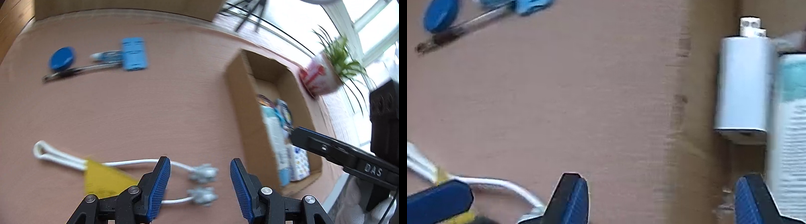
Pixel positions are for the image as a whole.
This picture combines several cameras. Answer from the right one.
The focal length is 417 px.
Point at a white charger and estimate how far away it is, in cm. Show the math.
Location: (746, 88)
Endpoints: (738, 142), (753, 16)
Size in pixels = √((753 − 738)² + (142 − 16)²) = 127 px
Physical size ≈ 6.4 cm
Depth = focal length × physical size ÷ size in pixels = 417 × 6.4 ÷ 127 = 21.0 cm
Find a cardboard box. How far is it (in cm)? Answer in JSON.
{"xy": [699, 82], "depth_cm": 19.0}
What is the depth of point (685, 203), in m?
0.170
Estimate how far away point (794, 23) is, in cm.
22.7
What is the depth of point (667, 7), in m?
0.276
